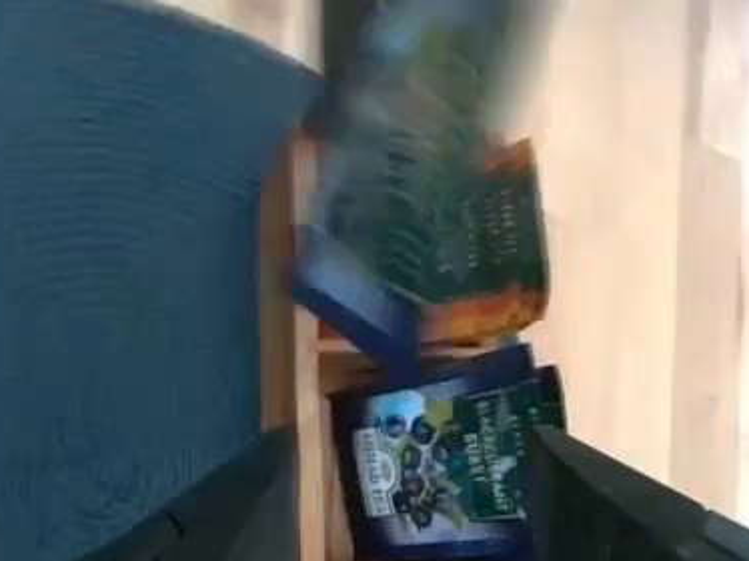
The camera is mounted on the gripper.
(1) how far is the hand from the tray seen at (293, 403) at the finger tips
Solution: About 130 millimetres.
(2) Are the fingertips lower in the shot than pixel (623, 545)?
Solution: No.
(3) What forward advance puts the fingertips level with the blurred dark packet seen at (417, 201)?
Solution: About 141 millimetres.
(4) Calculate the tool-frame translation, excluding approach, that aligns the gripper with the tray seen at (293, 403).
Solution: 34 millimetres left, 42 millimetres down.
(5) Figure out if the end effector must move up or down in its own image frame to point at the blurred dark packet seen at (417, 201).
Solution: Up.
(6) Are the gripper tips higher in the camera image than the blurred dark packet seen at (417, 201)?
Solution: No.
